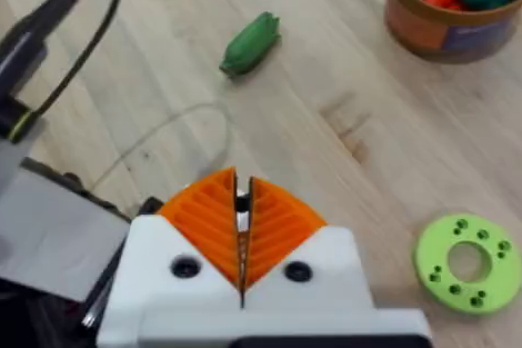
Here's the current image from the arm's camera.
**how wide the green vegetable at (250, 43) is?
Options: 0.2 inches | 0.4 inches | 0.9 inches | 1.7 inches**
1.7 inches

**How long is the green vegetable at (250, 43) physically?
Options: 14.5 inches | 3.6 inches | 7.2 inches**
3.6 inches

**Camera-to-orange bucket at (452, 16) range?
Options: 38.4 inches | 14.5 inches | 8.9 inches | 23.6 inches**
14.5 inches

